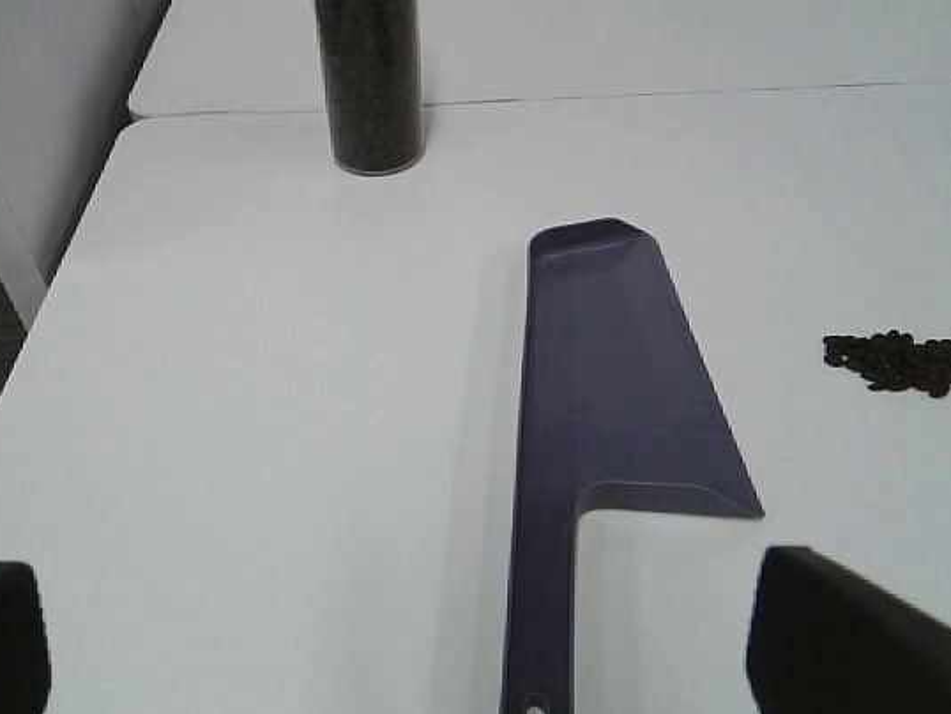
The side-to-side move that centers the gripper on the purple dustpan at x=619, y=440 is 12 centimetres right.
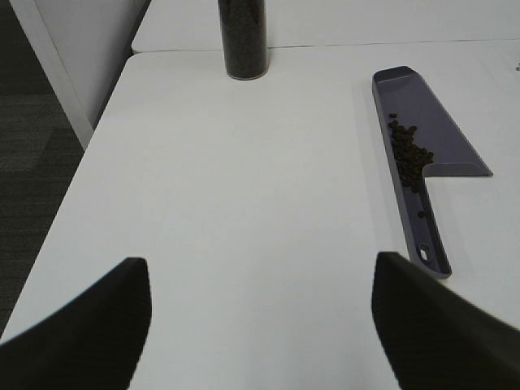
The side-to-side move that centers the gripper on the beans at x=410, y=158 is 19 centimetres right.
